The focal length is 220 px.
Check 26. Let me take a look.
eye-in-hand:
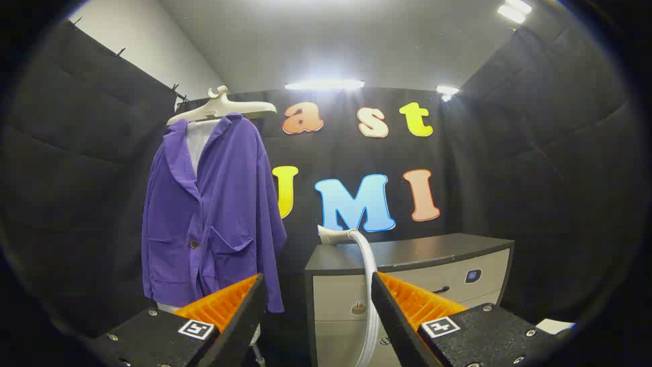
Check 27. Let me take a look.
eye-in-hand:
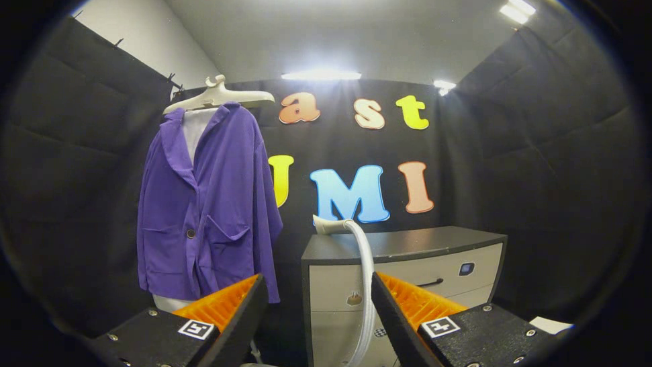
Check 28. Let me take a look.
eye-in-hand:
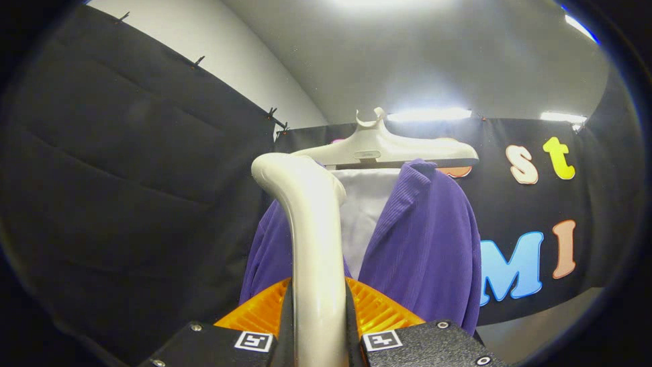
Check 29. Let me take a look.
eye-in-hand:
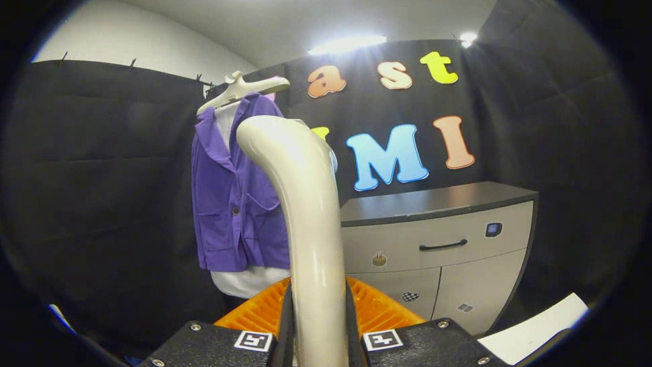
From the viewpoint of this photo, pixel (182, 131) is 1.12 m away.
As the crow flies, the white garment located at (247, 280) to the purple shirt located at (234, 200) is 0.28 m.
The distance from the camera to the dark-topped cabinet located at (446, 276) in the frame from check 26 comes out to 0.38 m.
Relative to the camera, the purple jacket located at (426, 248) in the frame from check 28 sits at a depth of 0.23 m.
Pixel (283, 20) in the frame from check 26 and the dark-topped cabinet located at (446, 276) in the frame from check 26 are 2.67 m apart.
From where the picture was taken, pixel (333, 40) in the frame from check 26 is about 2.05 m away.
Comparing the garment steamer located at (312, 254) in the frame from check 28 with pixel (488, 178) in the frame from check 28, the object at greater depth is pixel (488, 178) in the frame from check 28.
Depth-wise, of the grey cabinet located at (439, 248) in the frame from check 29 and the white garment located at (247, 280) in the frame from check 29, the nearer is the grey cabinet.
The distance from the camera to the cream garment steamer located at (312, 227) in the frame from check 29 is 0.12 m.
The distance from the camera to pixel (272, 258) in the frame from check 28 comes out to 0.25 m.
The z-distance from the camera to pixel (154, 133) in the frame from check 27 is 0.97 m.
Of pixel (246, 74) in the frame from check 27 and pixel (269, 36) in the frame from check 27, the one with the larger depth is pixel (246, 74) in the frame from check 27.
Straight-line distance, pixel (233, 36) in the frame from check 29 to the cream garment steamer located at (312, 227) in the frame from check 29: 3.17 m.
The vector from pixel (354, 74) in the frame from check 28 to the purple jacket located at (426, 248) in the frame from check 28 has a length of 2.53 m.
